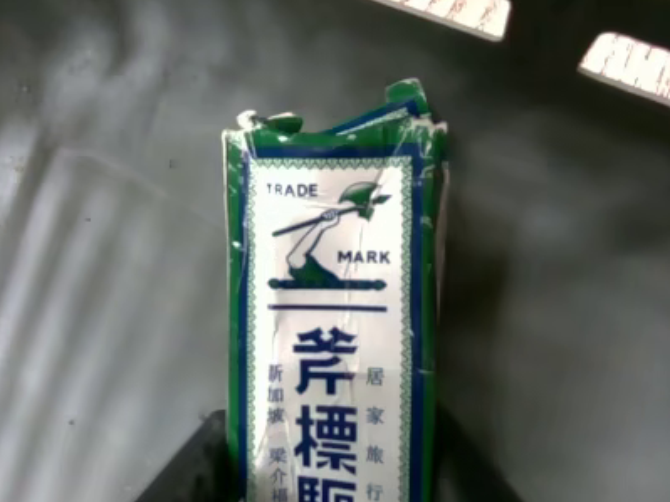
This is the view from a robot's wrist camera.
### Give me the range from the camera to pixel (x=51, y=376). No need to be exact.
0.12 m

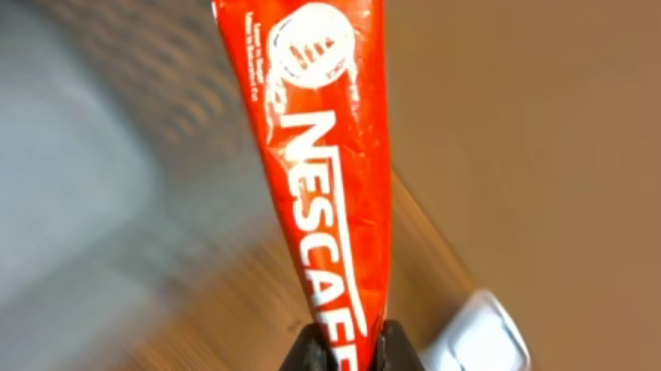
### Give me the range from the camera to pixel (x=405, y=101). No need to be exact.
0.59 m

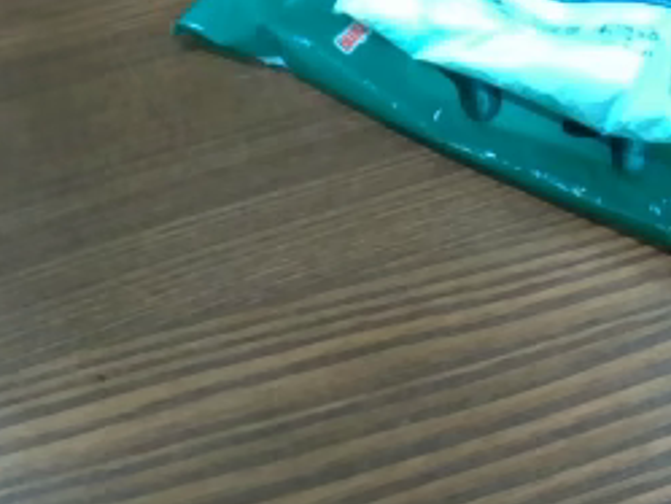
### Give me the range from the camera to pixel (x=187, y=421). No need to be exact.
0.24 m

